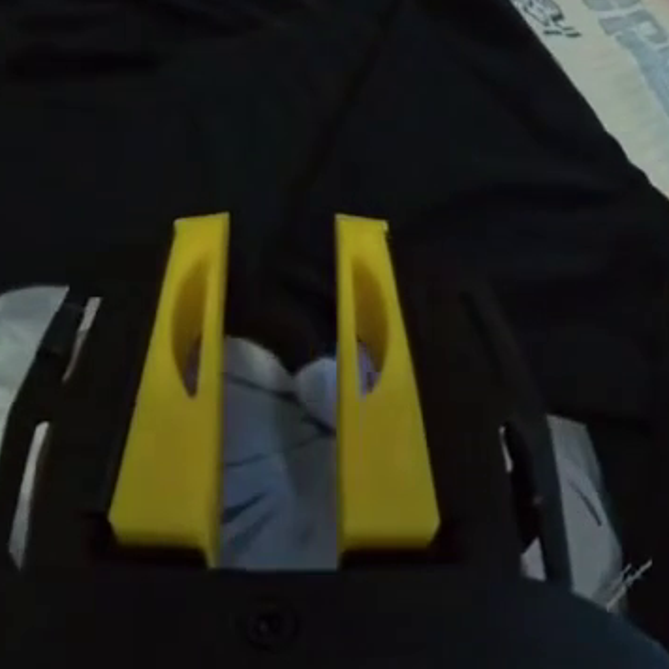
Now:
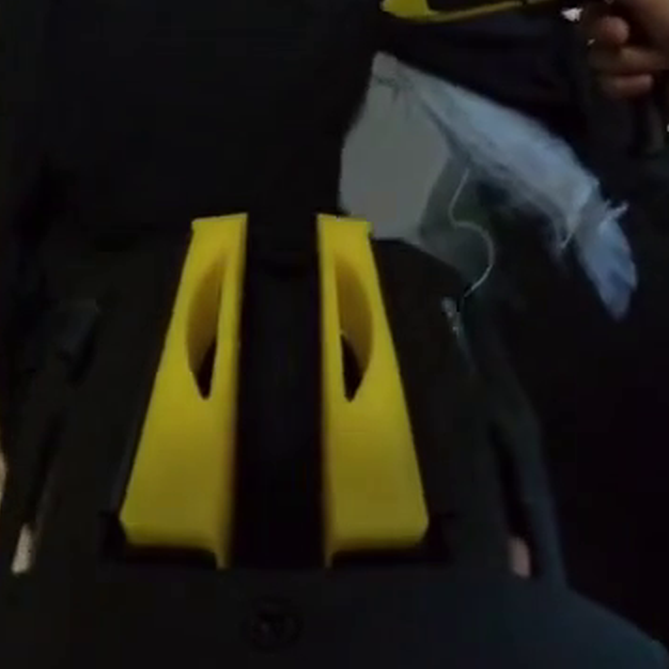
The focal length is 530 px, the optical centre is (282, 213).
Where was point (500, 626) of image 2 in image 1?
on the gripper
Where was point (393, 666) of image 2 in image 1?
on the gripper
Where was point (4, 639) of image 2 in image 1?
on the gripper
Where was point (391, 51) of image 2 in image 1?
hidden
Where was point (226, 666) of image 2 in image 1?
on the gripper
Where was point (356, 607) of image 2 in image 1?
on the gripper
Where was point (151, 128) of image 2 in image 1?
out of view
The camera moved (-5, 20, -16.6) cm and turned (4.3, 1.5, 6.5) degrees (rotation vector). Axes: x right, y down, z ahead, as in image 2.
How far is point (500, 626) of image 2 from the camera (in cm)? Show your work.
In image 1: it moves with the camera, so can't triangulate
Estimated depth ~ 4.4 cm
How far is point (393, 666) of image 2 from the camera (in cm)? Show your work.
In image 1: it moves with the camera, so can't triangulate
Estimated depth ~ 4.2 cm
